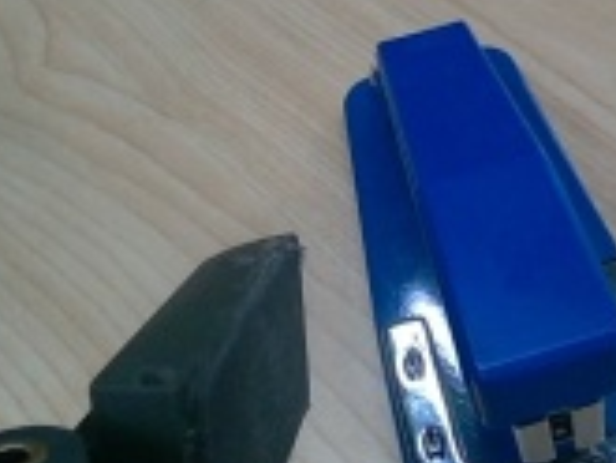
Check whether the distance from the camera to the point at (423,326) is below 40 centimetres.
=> Yes.
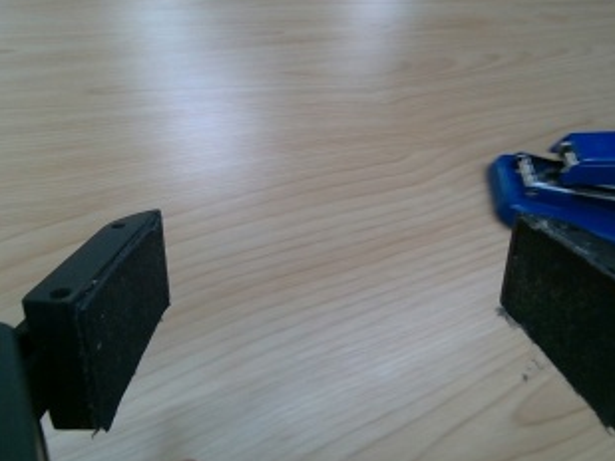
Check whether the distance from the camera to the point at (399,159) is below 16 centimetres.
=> No.
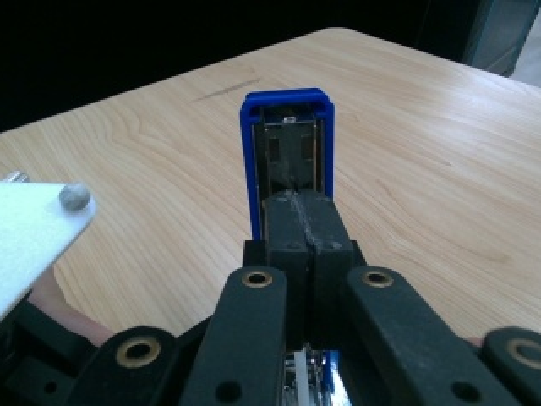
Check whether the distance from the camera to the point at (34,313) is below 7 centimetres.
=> No.
